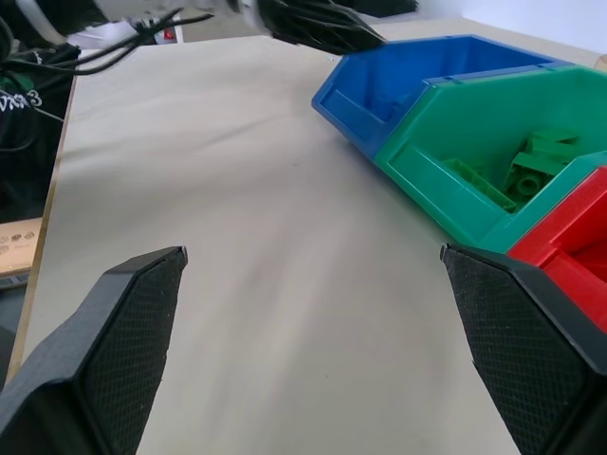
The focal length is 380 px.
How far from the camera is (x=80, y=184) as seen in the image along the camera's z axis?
29.2 centimetres

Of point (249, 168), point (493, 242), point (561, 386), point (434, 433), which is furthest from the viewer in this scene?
point (249, 168)

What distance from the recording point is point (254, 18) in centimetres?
25.9

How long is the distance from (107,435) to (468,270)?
0.273 feet

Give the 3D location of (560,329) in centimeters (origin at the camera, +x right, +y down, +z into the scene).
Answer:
(4.4, 1.7, 6.2)

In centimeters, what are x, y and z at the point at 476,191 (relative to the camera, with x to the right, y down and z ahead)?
(9.9, -2.0, 20.7)

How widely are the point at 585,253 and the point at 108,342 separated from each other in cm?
20.1

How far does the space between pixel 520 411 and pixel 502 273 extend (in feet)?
0.086

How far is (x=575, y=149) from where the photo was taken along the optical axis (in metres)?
0.268

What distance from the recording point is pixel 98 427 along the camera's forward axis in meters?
0.060

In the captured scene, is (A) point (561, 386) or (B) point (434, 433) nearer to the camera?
(A) point (561, 386)

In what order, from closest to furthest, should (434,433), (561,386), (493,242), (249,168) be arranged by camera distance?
1. (561,386)
2. (434,433)
3. (493,242)
4. (249,168)

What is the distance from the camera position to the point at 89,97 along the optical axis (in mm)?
437

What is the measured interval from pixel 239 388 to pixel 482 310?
4.68 inches

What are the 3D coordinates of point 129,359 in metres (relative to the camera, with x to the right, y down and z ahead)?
(-0.031, 0.025, 0.069)

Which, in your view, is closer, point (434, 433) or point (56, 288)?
point (434, 433)

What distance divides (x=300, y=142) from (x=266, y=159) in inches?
1.61

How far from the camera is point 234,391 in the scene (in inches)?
6.50

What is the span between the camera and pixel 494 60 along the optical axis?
34.5cm

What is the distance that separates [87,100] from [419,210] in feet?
1.295

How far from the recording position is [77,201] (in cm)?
27.5

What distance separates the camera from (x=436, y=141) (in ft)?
0.863

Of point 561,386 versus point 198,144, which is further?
point 198,144
